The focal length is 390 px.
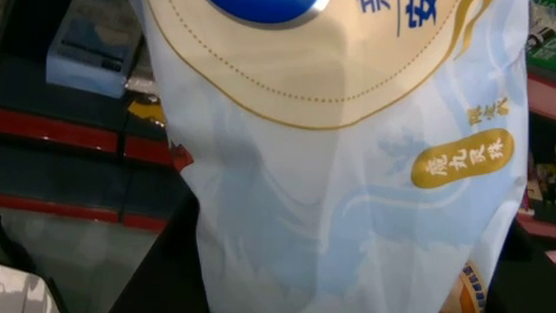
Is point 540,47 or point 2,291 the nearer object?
point 540,47

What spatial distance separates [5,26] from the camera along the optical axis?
0.657m

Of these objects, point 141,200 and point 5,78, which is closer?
point 5,78

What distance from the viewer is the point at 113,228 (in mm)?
1037

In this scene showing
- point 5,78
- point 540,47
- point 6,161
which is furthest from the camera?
point 6,161

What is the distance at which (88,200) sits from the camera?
3.229 feet

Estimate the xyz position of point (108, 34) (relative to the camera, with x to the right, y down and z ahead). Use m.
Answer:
(-0.292, -0.210, 0.678)

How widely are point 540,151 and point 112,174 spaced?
1131 mm

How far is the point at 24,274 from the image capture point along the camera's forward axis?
80.3 cm

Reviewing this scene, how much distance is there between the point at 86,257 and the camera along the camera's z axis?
1.004 meters

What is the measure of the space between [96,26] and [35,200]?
0.510 metres

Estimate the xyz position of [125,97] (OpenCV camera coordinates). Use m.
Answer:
(-0.265, -0.103, 0.683)

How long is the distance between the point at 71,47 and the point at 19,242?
58.6 cm

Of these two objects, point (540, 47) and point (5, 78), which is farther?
point (5, 78)

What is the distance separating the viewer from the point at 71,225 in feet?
3.320

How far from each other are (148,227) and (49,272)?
24.6 cm

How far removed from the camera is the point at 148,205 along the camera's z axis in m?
1.022

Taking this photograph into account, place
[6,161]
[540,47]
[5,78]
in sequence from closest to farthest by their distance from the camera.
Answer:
[540,47]
[5,78]
[6,161]

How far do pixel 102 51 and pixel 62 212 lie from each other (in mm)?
519

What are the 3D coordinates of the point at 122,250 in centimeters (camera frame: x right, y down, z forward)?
(-40.7, 24.7, 103.2)

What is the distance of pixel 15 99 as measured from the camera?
0.640 metres

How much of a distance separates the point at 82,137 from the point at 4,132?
0.382 ft

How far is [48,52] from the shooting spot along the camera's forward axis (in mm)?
631
